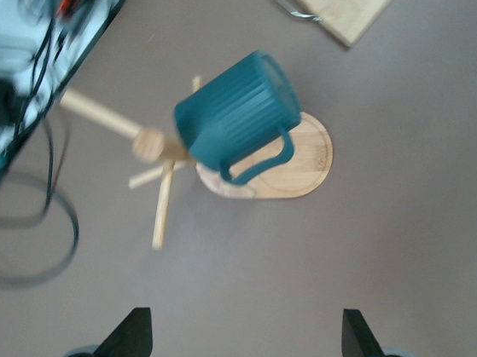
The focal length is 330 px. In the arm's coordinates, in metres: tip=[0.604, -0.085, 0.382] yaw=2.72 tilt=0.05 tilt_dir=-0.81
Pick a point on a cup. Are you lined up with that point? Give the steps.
Cup: at (235, 112)
Where the gripper would land: (273, 226)
Error right in the picture ≈ -0.021 m
Error up in the picture ≈ 0.135 m
Picture right, in the arm's axes = (cos(yaw), sin(yaw)) = (cos(2.72), sin(2.72)) = (-0.912, 0.409)
Picture up, in the arm's axes = (-sin(yaw), cos(yaw)) = (-0.409, -0.912)
Move = error right × picture right + error up × picture up = -0.021 × (-0.912, 0.409) + 0.135 × (-0.409, -0.912) = (-0.036, -0.132) m
Goal = tip + move = (0.604, -0.085) + (-0.036, -0.132) = (0.568, -0.217) m
Distance to move = √((-0.036)² + (-0.132)²) = 0.137 m
Lined up (within 0.02 m)? 0.137 ≥ 0.02, so no
